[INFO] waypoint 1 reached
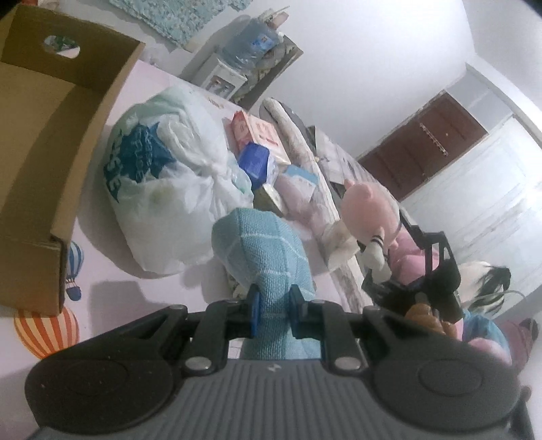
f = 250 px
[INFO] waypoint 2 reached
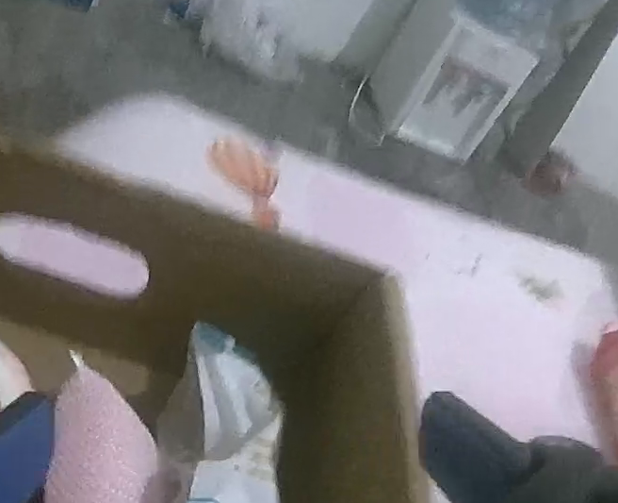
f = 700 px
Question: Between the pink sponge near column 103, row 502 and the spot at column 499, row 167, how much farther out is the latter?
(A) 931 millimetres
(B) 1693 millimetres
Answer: B

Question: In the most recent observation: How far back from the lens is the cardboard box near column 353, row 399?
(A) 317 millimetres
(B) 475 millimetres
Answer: A

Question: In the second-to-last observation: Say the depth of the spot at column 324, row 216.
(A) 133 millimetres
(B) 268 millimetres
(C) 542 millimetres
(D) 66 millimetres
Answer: C

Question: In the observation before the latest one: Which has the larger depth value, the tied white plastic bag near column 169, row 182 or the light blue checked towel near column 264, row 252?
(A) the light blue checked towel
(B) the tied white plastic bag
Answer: B

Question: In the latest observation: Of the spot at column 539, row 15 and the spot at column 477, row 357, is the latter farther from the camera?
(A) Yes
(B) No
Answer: B

